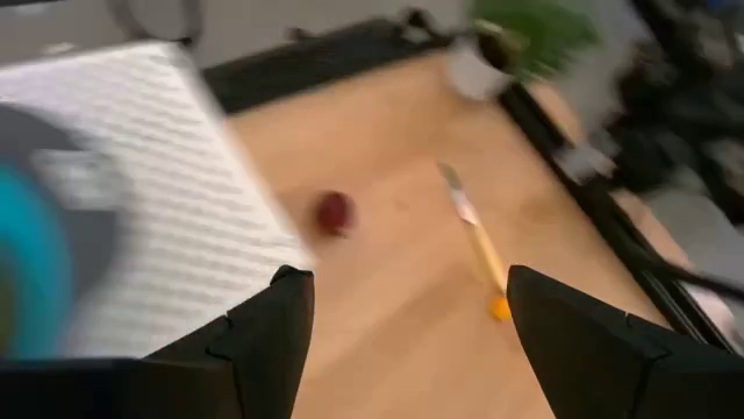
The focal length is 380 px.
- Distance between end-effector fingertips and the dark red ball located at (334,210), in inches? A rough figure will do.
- Roughly 12 inches
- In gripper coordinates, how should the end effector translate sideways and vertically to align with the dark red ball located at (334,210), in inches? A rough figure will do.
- Left: 2 inches, down: 3 inches
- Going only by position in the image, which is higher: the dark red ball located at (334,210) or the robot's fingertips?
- The dark red ball located at (334,210)
